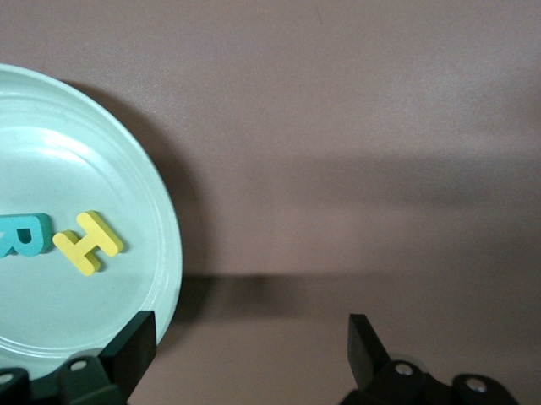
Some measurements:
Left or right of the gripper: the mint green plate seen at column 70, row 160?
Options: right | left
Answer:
left
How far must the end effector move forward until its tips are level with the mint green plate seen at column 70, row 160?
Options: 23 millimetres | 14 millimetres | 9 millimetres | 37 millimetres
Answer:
37 millimetres
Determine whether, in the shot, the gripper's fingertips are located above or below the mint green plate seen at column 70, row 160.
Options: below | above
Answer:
below
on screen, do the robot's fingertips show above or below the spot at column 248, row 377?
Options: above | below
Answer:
above
